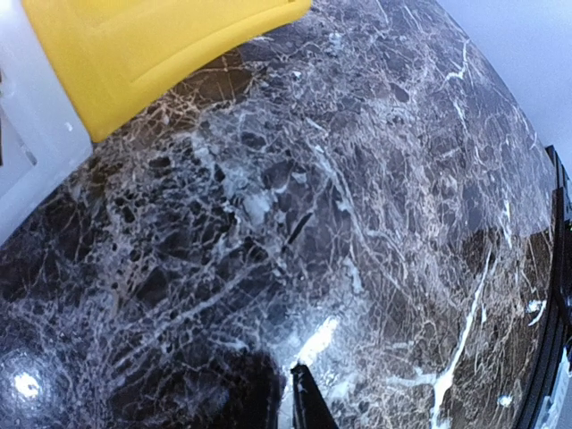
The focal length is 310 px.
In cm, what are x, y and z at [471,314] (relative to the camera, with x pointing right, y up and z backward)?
(11.4, -5.8, -15.1)

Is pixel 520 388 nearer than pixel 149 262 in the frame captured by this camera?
No

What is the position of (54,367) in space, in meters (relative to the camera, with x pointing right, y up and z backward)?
(-0.071, -0.048, -0.070)

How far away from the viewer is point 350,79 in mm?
163

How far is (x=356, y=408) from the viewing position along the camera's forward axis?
106mm

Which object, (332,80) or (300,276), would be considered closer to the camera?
(300,276)

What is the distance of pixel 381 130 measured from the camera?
0.160m

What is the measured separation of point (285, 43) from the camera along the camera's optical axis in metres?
0.151

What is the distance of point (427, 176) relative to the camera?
16.5 cm

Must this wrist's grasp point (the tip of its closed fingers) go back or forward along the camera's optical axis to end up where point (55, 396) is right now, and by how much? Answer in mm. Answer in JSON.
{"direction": "back", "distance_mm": 25}

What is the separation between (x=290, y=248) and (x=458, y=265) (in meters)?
0.108

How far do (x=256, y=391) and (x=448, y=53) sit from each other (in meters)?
0.333

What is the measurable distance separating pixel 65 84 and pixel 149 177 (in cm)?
4.9

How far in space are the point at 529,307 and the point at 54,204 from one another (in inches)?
12.32

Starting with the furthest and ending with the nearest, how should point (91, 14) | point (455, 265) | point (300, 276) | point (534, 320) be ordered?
point (534, 320) → point (455, 265) → point (300, 276) → point (91, 14)

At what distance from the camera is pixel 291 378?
101mm

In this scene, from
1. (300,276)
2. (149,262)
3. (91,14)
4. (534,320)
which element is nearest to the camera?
(91,14)

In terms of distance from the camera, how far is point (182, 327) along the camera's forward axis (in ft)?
0.302

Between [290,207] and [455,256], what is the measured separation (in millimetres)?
108

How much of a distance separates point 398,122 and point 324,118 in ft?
0.181

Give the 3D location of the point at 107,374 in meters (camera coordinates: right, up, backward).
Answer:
(-0.054, -0.050, -0.077)

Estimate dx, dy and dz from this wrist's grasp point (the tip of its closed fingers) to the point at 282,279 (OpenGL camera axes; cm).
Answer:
(-0.1, 3.1, -1.9)

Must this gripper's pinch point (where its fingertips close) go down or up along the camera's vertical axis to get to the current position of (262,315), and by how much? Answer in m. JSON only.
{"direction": "up", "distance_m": 0.019}

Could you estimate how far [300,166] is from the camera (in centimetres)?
12.9

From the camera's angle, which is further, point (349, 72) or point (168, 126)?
point (349, 72)

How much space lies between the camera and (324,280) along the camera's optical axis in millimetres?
118

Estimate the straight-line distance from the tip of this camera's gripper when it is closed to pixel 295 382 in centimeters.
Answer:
0.9
